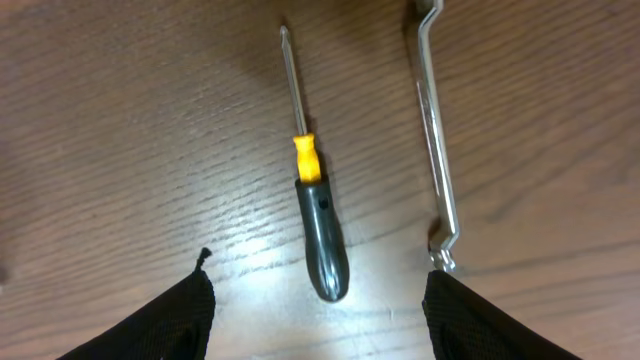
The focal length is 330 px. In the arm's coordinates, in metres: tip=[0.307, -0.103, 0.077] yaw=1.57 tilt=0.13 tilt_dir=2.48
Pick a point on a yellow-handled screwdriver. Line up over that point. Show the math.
Yellow-handled screwdriver: pixel (327, 264)
Going straight down, the gripper lands at: (305, 200)
Error right in the picture ~ 0.011 m
Error up in the picture ~ -0.037 m
Picture right, in the arm's axes = (cos(yaw), sin(yaw)) = (cos(1.57), sin(1.57)) = (0.001, 1.000)
Picture up, in the arm's axes = (-sin(yaw), cos(yaw)) = (-1.000, 0.001)
Move = error right * picture right + error up * picture up = 0.011 * (0.001, 1.000) + (-0.037) * (-1.000, 0.001) = (0.037, 0.011) m
Goal = tip + move = (0.307, -0.103) + (0.037, 0.011) = (0.344, -0.092) m
Distance to move = sqrt(0.037**2 + 0.011**2) = 0.039 m
Lined up before the move (within 0.02 m)? 0.039 >= 0.02, so no
